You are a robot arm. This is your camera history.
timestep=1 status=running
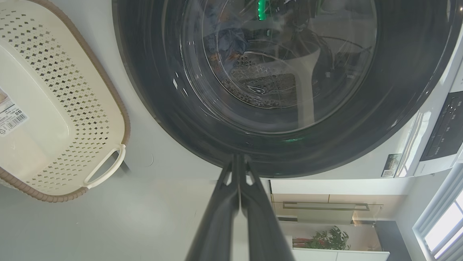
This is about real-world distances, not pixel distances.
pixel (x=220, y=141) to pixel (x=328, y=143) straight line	21.0 centimetres
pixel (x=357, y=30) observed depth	29.6 centimetres
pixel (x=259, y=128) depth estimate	40.5 centimetres
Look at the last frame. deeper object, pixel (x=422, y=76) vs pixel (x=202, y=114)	Pixel (x=202, y=114)
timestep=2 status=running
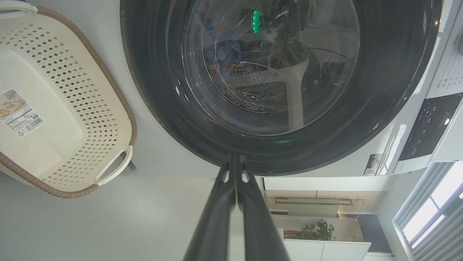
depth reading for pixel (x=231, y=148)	41.3 centimetres
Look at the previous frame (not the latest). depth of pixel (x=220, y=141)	41.3 centimetres
